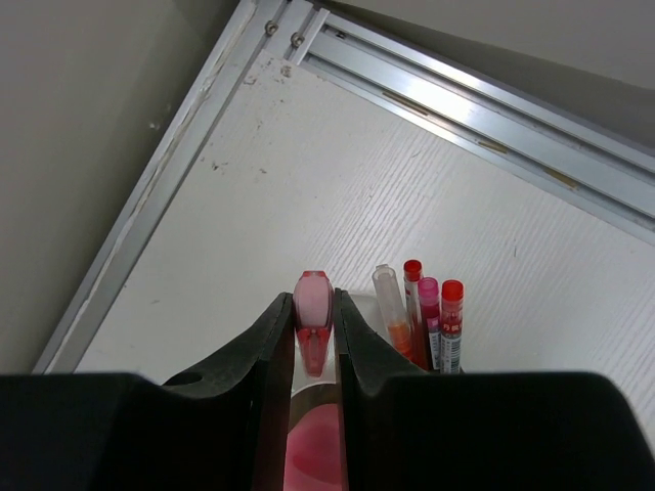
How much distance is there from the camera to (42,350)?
403 millimetres

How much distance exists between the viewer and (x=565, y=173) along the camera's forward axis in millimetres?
305

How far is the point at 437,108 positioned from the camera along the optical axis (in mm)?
334

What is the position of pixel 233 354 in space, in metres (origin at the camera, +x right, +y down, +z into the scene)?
(-0.021, 0.023, 0.089)

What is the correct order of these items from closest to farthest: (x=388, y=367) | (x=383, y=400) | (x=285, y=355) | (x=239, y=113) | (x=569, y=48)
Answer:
(x=383, y=400) < (x=388, y=367) < (x=285, y=355) < (x=569, y=48) < (x=239, y=113)

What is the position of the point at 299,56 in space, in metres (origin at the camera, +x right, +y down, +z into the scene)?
(-0.027, -0.174, 0.364)

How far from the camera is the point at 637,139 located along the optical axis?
0.302 meters

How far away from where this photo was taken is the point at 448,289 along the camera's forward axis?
181 millimetres

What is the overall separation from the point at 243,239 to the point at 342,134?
12.1 centimetres

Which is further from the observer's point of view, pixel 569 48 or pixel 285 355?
pixel 569 48

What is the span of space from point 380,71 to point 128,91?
8.50 inches

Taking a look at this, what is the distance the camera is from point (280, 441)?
94mm

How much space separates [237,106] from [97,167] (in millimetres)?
134

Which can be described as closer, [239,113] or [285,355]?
[285,355]

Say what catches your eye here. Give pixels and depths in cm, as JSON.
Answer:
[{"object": "pink marker", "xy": [312, 292], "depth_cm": 13.7}]

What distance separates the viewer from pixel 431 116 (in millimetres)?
339

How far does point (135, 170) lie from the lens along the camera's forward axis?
0.397m

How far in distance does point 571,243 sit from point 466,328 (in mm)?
97
